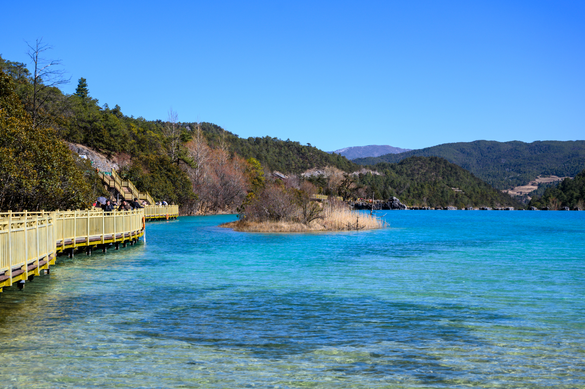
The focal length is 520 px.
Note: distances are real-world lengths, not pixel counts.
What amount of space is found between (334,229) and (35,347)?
1436 inches

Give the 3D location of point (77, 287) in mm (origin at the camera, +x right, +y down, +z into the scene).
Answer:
(-6213, 2691, 14883)

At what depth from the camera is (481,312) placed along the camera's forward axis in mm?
11836

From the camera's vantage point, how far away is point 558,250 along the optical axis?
3025cm

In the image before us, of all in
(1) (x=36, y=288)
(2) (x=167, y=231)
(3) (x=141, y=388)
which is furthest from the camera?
(2) (x=167, y=231)

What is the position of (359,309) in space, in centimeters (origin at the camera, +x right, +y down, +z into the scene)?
(155, 270, 1205)

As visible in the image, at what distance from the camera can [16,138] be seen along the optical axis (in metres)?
26.8

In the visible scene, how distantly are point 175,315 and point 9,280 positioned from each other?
13.5 feet

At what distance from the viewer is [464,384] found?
6879 millimetres

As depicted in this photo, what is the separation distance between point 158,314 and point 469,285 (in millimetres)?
9668

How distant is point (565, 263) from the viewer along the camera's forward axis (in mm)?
22781

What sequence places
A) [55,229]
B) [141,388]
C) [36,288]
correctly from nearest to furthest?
[141,388]
[36,288]
[55,229]

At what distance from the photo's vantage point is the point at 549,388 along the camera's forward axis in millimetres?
6820

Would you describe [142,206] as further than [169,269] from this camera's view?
Yes

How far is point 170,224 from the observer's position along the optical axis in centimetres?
5619

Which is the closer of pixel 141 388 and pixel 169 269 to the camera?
pixel 141 388

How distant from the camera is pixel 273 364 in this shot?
7.74 m

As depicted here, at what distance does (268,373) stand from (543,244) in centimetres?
3248

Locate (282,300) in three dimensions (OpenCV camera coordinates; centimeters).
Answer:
(-27, 274, 1328)

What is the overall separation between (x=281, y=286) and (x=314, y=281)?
57.6 inches

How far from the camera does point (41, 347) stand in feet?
28.0

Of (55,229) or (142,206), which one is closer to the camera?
(55,229)

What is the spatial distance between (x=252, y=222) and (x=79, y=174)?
17.7 meters
